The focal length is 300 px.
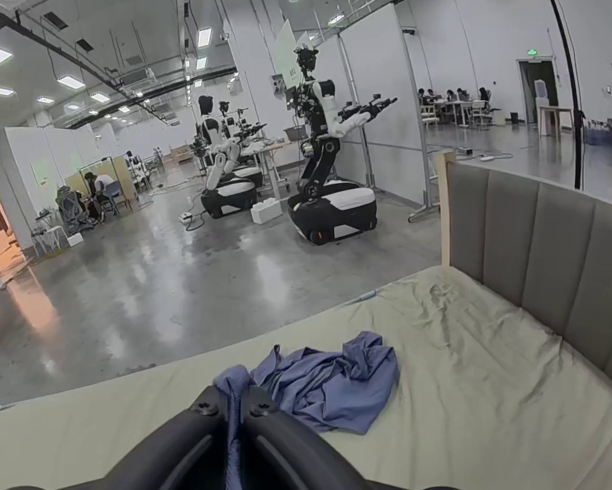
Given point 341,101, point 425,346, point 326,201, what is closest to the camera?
point 425,346

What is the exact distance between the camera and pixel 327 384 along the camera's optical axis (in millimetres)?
582

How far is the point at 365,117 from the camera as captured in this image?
7.018 feet

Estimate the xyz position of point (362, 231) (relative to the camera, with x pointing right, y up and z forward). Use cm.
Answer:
(47.7, 11.2, 252.1)

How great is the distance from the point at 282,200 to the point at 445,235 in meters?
2.69

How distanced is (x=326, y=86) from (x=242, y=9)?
14.653 feet

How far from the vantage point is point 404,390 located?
58.8 centimetres

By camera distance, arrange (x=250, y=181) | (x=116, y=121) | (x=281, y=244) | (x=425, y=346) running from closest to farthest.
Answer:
(x=425, y=346)
(x=281, y=244)
(x=250, y=181)
(x=116, y=121)

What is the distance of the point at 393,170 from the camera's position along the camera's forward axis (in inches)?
114.09

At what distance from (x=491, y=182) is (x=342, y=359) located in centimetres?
60.3

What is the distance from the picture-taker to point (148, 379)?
70.9 centimetres

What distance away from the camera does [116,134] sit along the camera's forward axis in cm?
587.2

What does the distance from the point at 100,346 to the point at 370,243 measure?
2108 millimetres

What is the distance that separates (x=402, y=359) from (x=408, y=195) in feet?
7.82

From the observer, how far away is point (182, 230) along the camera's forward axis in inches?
142.73

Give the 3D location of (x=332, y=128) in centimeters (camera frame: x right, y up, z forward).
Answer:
(22.6, 85.4, 214.0)

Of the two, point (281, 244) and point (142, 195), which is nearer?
point (281, 244)

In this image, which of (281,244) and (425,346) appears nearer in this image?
(425,346)

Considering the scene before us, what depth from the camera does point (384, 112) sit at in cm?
262.5

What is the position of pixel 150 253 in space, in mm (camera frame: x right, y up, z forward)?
(-1767, -81, 3111)

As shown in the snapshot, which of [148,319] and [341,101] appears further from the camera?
[341,101]

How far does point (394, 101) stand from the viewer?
214.2 cm

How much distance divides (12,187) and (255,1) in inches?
253.20
